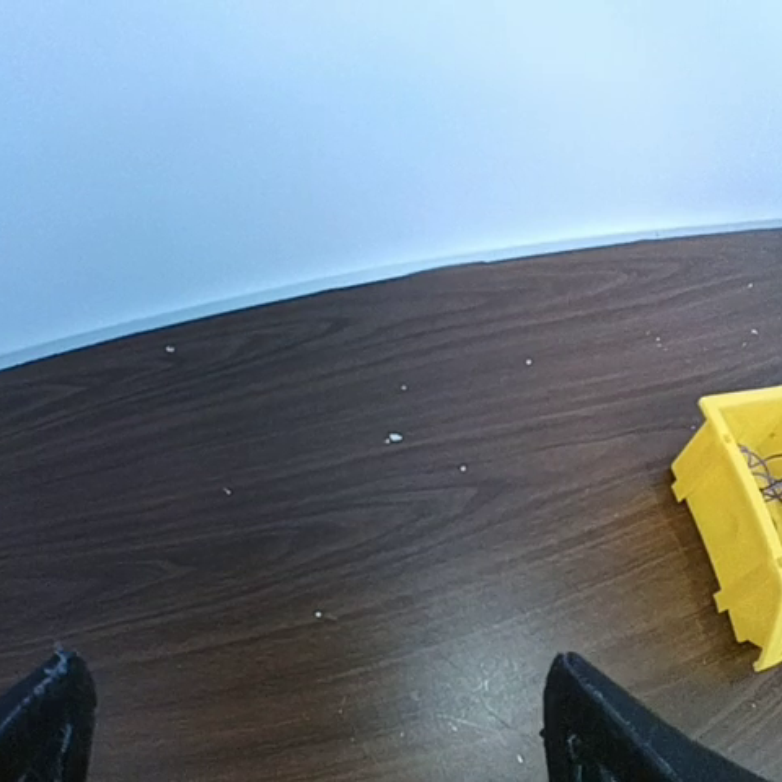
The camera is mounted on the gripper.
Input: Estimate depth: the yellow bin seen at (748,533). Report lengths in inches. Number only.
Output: 10.3
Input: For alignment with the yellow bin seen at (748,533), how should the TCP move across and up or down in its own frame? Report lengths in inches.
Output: right by 10.6 and down by 3.7
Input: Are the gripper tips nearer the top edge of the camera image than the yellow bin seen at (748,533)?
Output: no
